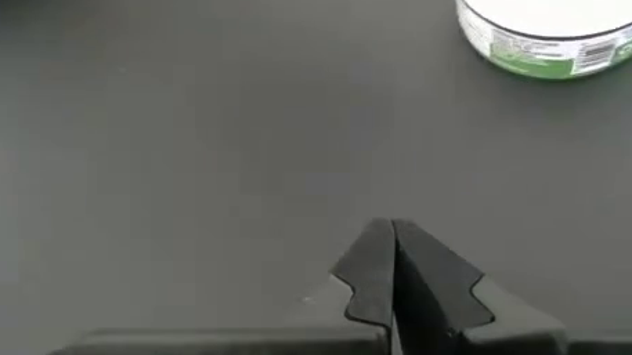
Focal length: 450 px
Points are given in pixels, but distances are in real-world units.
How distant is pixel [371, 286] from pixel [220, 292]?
146 mm.
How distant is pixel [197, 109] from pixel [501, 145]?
156 mm.
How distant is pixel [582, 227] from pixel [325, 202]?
102 mm.
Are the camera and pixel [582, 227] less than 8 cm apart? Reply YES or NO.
NO.
